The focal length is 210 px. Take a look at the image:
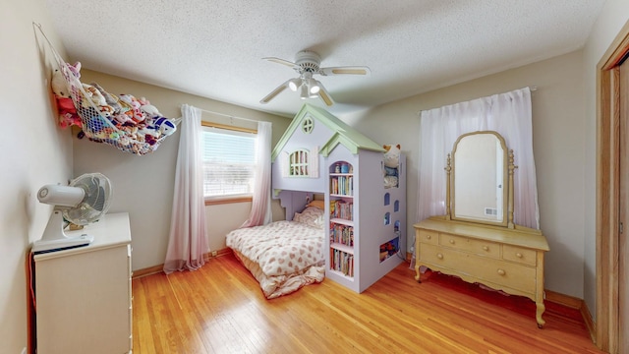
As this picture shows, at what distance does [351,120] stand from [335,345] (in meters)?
3.16

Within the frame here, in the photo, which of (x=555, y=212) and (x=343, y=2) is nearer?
(x=343, y=2)

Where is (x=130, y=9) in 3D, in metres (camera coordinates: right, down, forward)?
(-1.23, -1.11, 1.39)

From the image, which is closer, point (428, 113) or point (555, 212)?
point (555, 212)

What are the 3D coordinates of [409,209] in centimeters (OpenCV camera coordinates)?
(133, 46, 294)

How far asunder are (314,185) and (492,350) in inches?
81.0

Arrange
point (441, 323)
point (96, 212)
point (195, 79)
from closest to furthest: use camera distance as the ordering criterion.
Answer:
point (96, 212) → point (441, 323) → point (195, 79)

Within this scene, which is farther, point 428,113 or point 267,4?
point 428,113

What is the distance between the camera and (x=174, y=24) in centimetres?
153

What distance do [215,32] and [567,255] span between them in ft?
11.7

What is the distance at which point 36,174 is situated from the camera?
3.95ft

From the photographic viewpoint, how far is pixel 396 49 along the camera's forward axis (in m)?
1.85

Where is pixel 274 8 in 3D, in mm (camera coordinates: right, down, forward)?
(-262, -1111, 1380)

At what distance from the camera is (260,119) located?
3.50 m

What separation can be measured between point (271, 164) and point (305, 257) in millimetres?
1655

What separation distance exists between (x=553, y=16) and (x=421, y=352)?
8.17 ft

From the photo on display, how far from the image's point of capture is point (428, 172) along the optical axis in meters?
2.67

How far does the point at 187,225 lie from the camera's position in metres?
2.65

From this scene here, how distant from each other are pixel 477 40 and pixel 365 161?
1.34m

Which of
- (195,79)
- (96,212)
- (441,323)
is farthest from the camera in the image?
(195,79)

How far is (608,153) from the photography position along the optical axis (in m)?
1.40

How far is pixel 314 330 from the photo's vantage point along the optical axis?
1630mm

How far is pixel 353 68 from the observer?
1.63 metres
